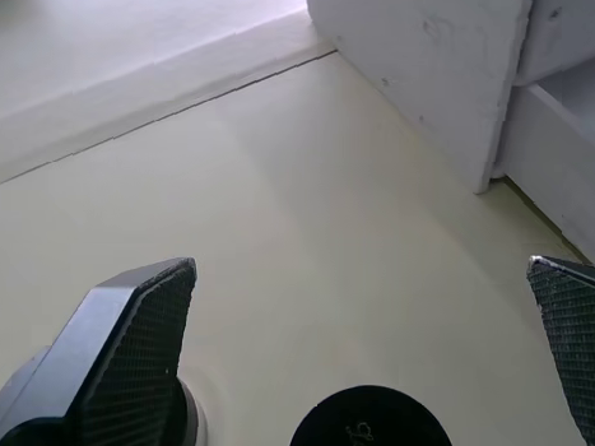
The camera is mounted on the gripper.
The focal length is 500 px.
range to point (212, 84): 319 mm.
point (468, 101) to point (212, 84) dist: 170 mm.
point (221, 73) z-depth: 326 mm.
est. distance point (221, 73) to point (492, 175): 184 mm.
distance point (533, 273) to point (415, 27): 155 mm.
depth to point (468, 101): 213 mm.
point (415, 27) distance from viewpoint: 223 mm.
